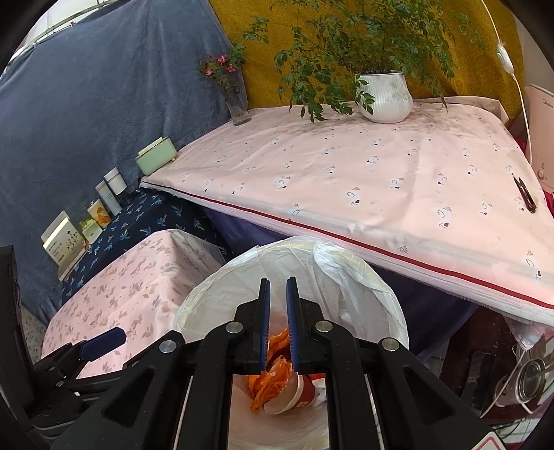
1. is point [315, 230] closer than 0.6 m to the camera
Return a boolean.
True
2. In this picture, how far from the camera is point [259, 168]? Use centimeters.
44.9 cm.
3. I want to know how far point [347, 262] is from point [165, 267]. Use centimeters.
Roughly 31.1 cm in a straight line.
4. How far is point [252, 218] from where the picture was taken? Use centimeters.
About 35.0 cm from the camera.
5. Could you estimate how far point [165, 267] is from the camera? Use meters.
0.352 m or so.
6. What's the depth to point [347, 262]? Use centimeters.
Close to 22.6 cm.
